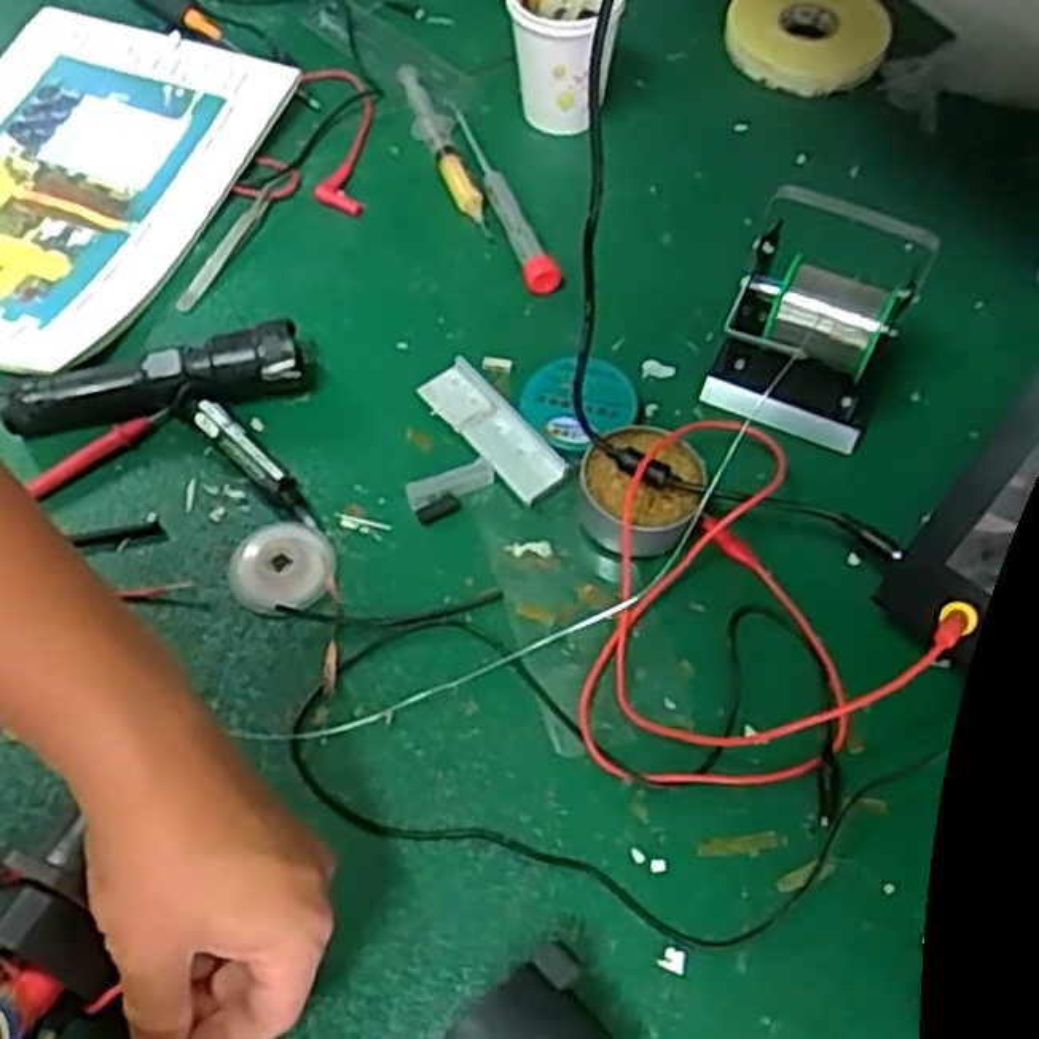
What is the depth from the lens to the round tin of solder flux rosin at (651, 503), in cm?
53.4
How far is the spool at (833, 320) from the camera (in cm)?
53.8
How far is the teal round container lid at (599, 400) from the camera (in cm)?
56.6
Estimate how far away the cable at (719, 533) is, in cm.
48.6
